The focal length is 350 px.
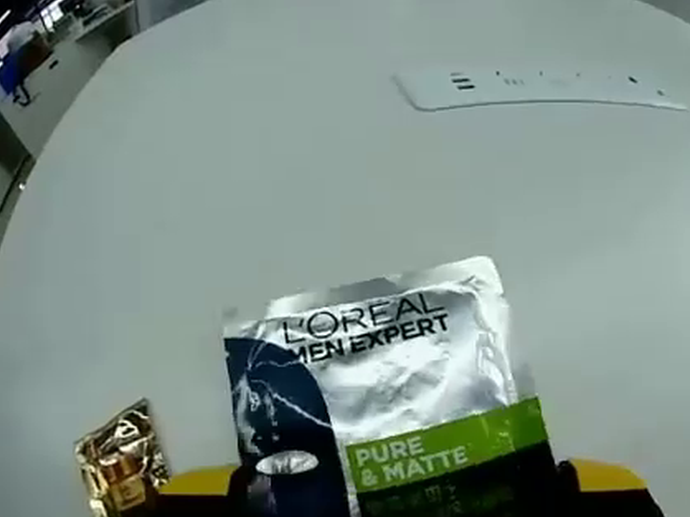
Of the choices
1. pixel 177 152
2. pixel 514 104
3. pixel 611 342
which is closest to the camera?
pixel 611 342

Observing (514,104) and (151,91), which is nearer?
(514,104)

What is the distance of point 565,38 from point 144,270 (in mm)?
438

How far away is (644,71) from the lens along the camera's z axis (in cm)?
24.1

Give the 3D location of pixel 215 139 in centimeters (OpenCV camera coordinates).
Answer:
(-9.3, -8.4, 22.4)

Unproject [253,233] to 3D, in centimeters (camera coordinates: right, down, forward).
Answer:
(-4.6, -1.3, 17.2)

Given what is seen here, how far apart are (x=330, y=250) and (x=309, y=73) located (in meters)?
0.175

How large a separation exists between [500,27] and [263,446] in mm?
406

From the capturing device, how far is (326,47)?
279 mm

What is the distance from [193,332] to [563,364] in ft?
0.533

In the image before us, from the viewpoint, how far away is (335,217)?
16.9 cm

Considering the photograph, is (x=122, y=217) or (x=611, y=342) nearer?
(x=611, y=342)

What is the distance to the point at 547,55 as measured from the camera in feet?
0.808

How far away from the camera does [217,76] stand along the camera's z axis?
0.286 m

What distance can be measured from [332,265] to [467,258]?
60 millimetres

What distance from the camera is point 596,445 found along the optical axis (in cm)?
9.5

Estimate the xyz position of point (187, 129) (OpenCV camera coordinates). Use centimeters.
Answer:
(-12.6, -10.3, 24.2)

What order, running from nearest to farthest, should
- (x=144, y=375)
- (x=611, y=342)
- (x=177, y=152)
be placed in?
(x=611, y=342) → (x=144, y=375) → (x=177, y=152)

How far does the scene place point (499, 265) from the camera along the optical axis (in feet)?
0.467

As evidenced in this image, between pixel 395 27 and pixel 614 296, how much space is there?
1.014 ft

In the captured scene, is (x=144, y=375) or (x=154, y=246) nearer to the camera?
(x=144, y=375)

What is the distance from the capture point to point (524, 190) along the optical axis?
162mm

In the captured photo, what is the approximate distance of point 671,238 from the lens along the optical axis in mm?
135
